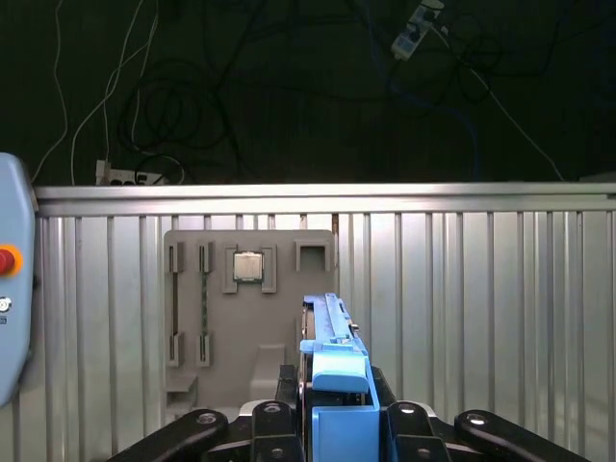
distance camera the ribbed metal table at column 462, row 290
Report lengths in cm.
Depth: 48.6 cm.
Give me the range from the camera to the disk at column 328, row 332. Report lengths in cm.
Its depth is about 16.8 cm.
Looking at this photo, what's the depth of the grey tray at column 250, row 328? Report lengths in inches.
Roughly 18.4 in.
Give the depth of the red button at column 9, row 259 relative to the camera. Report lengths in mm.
Roughly 420 mm.
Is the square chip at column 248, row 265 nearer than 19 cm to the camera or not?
no
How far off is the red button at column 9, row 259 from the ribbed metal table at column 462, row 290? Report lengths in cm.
It comes to 53.7 cm.
